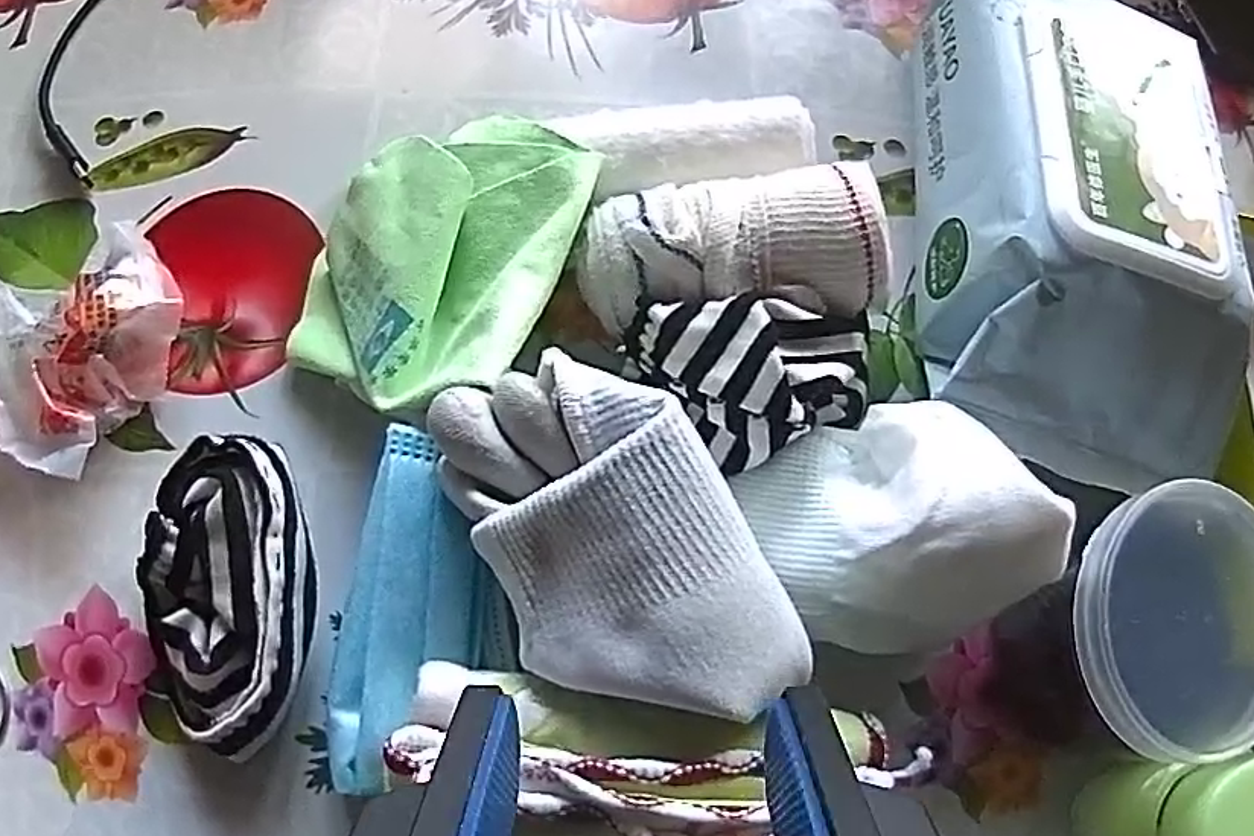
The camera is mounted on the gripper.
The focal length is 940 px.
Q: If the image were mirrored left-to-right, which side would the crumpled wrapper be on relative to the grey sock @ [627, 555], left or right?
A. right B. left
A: A. right
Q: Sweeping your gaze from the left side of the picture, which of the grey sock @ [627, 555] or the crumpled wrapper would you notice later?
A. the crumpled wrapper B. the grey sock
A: B. the grey sock
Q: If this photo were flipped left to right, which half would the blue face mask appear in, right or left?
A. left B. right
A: B. right
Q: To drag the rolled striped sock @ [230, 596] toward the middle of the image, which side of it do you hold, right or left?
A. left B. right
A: B. right
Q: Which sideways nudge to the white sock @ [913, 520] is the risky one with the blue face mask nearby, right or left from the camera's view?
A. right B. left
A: B. left
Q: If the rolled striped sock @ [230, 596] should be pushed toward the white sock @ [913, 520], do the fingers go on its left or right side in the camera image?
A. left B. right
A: A. left
